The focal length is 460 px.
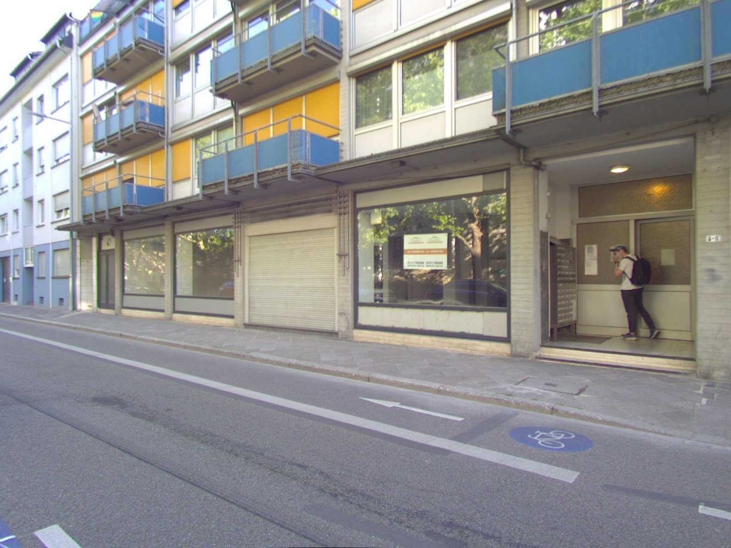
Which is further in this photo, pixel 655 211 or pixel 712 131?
pixel 655 211

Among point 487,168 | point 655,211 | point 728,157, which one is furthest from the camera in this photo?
point 655,211

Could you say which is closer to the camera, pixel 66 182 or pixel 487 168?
pixel 487 168

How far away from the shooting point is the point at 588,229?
9799 mm

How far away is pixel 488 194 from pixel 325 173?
3355 mm

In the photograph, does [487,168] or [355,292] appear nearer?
[487,168]

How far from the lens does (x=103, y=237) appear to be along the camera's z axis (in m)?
18.8

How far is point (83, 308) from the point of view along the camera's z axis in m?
20.2

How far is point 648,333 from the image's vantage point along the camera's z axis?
9.32 meters

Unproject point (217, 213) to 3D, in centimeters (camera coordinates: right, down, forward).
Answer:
(-450, -180, 1351)

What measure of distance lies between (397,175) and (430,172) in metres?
0.77

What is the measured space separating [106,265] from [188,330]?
26.9 ft

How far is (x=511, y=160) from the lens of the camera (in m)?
8.25

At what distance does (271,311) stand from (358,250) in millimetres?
3332

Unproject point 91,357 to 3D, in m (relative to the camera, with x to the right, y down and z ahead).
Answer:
(-5.72, 1.70, 9.10)

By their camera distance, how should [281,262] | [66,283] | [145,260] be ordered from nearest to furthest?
1. [281,262]
2. [145,260]
3. [66,283]

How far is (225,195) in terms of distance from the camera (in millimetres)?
11565

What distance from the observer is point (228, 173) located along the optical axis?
1093 cm

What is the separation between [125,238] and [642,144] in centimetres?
1731

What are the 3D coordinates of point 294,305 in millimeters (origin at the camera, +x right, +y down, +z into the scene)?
(-1852, 785, 11648)

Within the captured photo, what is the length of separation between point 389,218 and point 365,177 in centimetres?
204

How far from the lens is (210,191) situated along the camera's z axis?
11.4 metres

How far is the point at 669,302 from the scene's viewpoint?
29.8ft
